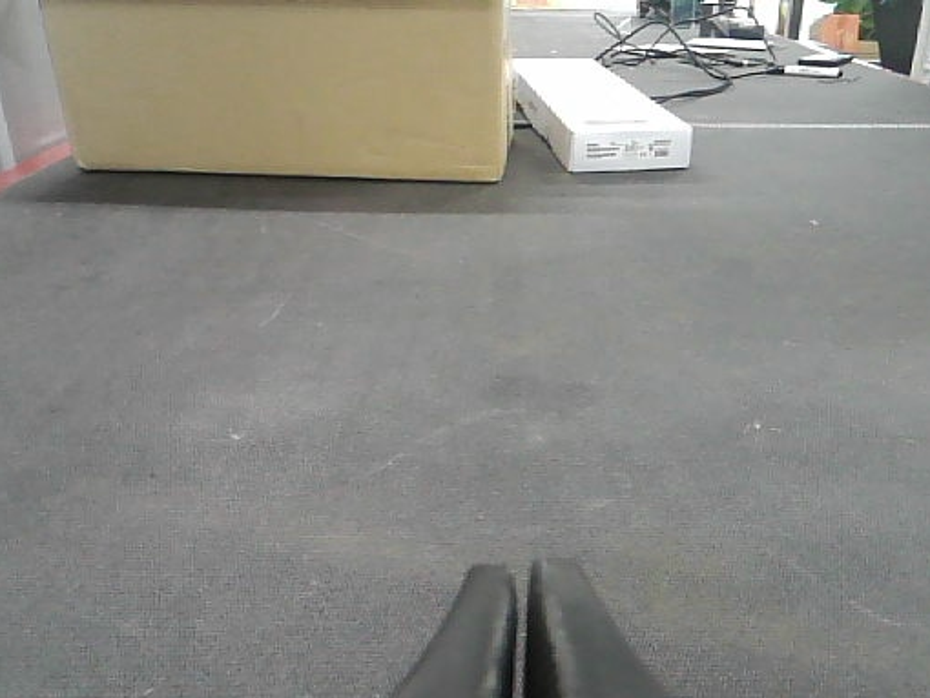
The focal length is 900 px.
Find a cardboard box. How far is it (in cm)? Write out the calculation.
Position in the image: (283, 82)
Opposite edges: (61, 92), (507, 92)
Size in pixels = 507 − 61 = 446 px
Real size ≈ 44.5 cm
Depth = focal length × real size ÷ size in pixels = 900 × 44.5 ÷ 446 = 89.8 cm
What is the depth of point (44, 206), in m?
0.867
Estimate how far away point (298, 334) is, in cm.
60.3
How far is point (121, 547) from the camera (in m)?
0.392
